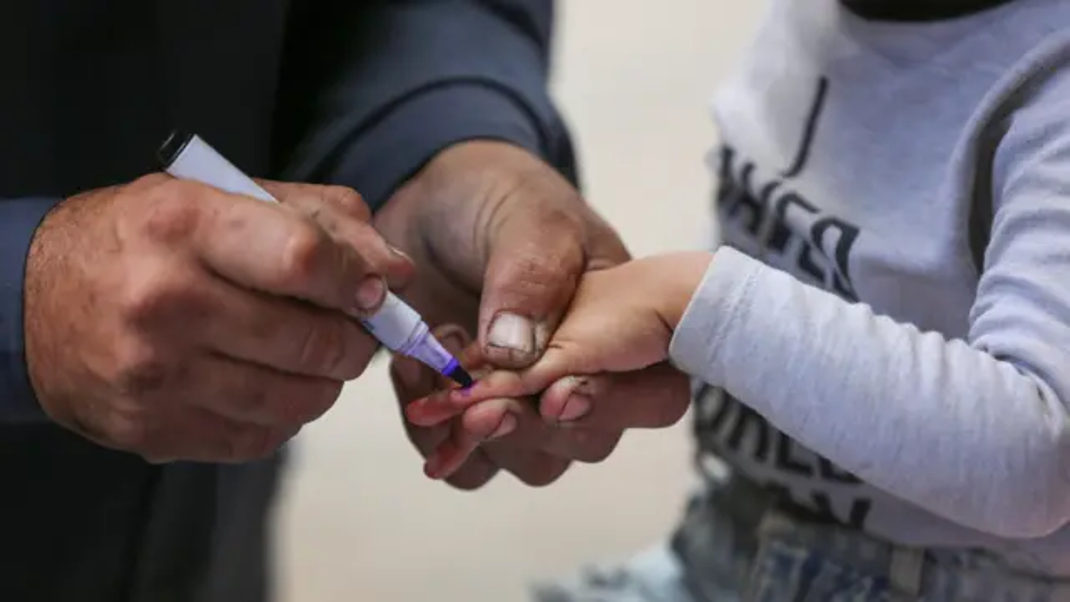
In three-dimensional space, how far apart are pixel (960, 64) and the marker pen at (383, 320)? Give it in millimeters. The distance is about 218 mm.
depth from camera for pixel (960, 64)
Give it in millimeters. It's roughly 729 mm from the lens.
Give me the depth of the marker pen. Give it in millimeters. Somewhere near 653 mm.
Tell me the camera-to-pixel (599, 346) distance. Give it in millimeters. Roughly 691 mm.
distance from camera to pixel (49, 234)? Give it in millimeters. About 639 mm from the camera.
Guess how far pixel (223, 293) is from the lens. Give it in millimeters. The camera is 617 mm from pixel (223, 293).
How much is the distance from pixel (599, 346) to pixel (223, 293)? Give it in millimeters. About 132 mm.
